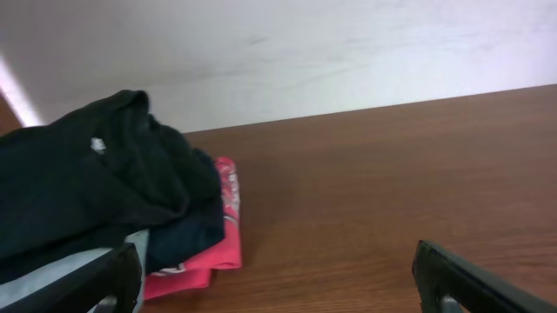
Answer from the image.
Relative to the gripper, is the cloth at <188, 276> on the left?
yes
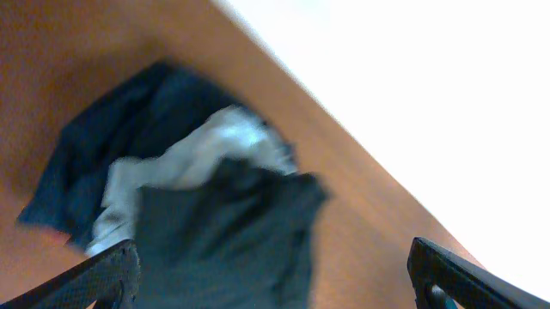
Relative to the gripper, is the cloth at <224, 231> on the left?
yes
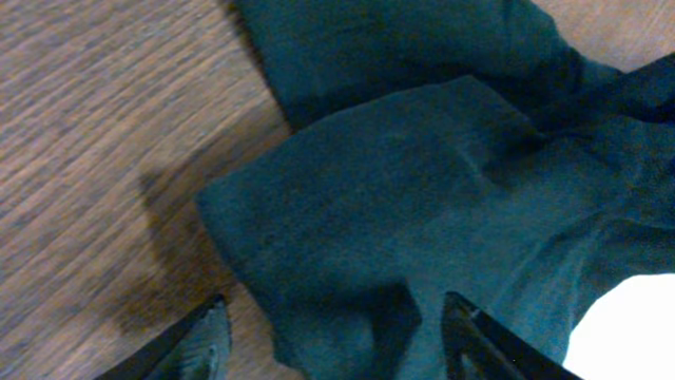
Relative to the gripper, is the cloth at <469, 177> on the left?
no
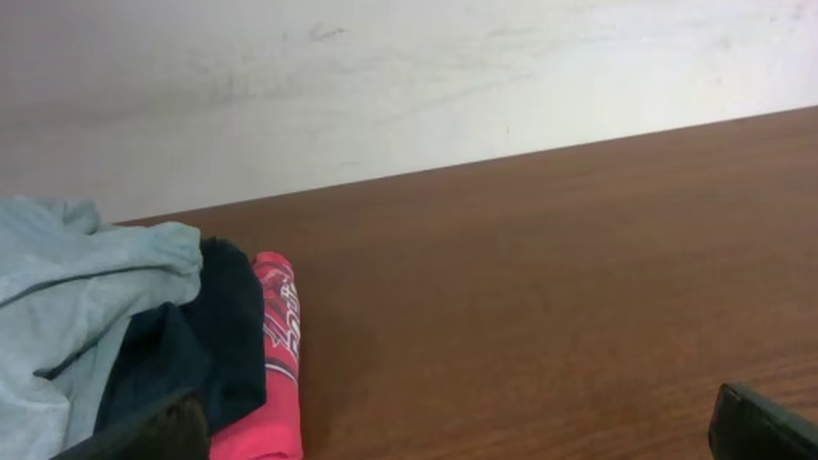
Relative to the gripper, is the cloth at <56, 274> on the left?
yes
